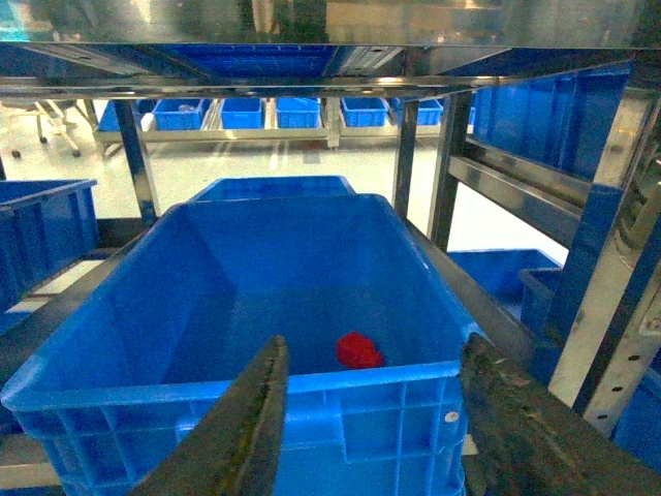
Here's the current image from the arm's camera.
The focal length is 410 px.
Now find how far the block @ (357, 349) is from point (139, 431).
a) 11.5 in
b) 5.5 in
a) 11.5 in
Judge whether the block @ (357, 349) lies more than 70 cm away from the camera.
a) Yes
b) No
b) No
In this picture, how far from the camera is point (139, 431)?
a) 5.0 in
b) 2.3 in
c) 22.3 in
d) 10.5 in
d) 10.5 in
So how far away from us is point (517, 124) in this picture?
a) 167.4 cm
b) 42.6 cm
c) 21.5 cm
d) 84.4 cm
d) 84.4 cm
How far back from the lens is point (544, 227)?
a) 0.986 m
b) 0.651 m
b) 0.651 m
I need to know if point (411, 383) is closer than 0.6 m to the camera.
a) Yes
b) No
a) Yes
